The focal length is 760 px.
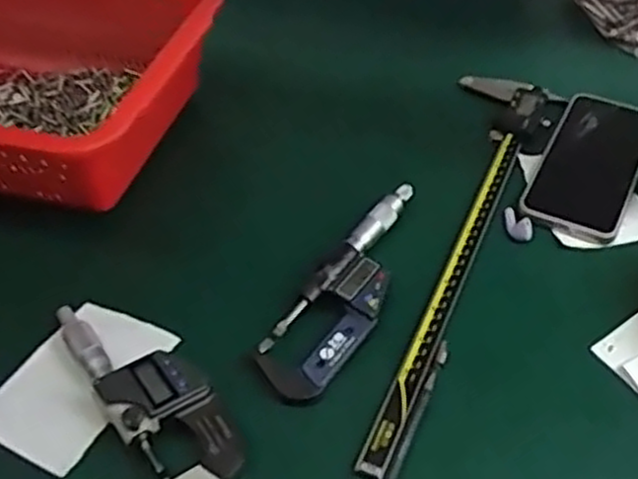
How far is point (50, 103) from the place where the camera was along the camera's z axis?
26.69 inches

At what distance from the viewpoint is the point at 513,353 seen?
0.476m

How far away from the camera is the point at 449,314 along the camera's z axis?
0.497 meters

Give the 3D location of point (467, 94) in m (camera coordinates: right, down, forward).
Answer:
(0.139, -0.135, 0.696)

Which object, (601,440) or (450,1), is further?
(450,1)

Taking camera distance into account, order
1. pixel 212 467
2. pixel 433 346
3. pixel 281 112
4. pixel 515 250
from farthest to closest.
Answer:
pixel 281 112 → pixel 515 250 → pixel 433 346 → pixel 212 467

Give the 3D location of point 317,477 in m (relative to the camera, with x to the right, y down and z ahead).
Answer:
(0.000, 0.130, 0.429)

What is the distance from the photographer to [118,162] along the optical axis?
0.566m

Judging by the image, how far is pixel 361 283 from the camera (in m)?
0.502

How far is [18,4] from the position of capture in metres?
0.719

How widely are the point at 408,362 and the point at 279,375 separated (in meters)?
0.079

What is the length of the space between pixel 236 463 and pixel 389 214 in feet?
0.682

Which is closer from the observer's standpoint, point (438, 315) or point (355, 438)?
point (355, 438)

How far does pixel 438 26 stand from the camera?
0.840 m

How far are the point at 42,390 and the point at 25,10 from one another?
1.334ft

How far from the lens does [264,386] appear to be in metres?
0.475

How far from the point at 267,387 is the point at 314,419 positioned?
3.7 centimetres

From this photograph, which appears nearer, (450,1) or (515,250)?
(515,250)

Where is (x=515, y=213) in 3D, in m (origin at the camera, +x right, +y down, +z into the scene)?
(0.147, -0.019, 0.558)

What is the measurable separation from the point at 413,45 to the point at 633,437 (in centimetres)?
52.8

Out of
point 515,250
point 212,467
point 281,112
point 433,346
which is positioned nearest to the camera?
point 212,467

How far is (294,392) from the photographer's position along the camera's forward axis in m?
0.462

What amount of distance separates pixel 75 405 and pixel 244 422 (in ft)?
0.333
